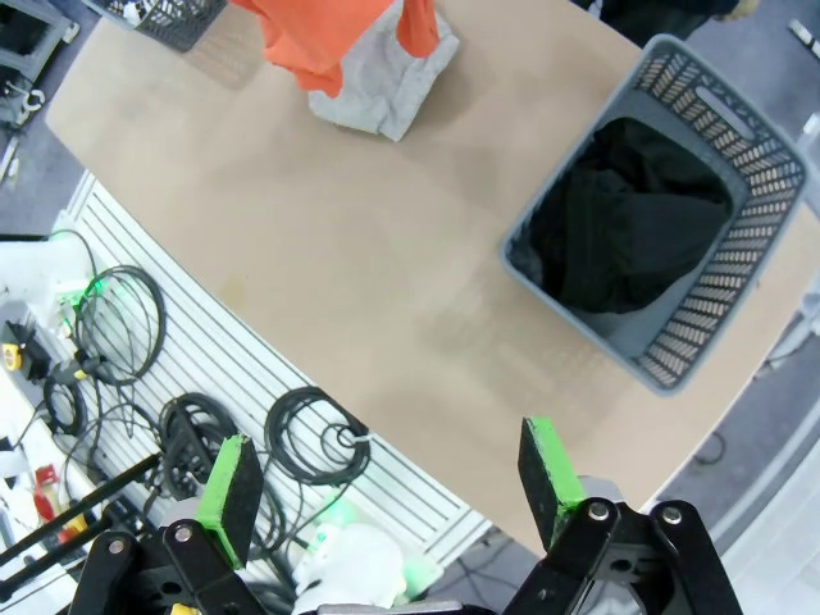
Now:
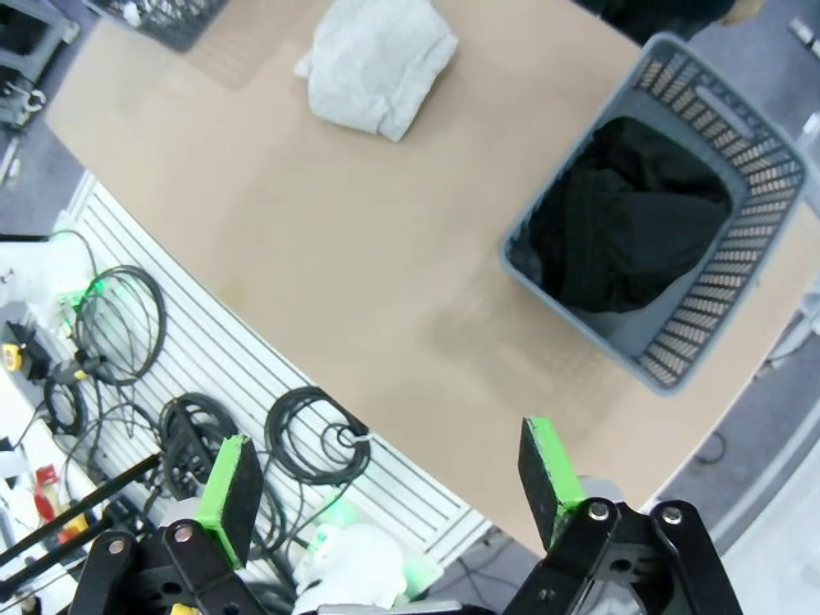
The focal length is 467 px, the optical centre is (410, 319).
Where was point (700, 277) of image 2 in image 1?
[700, 278]
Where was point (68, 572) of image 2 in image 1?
[68, 572]
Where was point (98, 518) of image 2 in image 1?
[97, 518]
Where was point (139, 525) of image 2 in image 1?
[138, 526]
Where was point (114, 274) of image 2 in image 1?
[114, 274]
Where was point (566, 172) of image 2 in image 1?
[567, 173]
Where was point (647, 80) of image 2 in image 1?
[648, 80]
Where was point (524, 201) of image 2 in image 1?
[524, 202]
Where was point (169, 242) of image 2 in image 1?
[169, 242]
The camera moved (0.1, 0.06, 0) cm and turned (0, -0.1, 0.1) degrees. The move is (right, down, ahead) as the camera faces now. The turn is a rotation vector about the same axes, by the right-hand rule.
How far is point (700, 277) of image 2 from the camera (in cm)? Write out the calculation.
In image 1: (700, 278)
Lens distortion: too large to triangulate
Estimated depth ≈ 48.0 cm
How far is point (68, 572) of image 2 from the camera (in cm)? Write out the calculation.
In image 1: (68, 572)
Lens distortion: too large to triangulate
Estimated depth ≈ 80.2 cm
